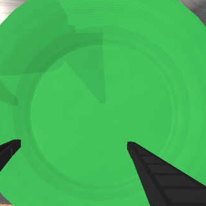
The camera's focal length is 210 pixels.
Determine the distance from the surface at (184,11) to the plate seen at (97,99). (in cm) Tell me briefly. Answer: distance from the surface at (184,11) to the plate seen at (97,99) is roughly 9.4 cm
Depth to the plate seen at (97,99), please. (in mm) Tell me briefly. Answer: Looking through the camera, the plate seen at (97,99) is about 178 mm away.
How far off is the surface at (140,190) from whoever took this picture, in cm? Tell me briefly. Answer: From where the picture was taken, the surface at (140,190) is about 18.7 cm away.
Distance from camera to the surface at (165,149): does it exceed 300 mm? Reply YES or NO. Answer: NO
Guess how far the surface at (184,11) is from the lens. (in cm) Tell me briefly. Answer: Relative to the camera, the surface at (184,11) sits at a depth of 16.3 cm.
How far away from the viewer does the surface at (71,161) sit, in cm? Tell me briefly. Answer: From the viewpoint of this photo, the surface at (71,161) is 18.4 cm away.
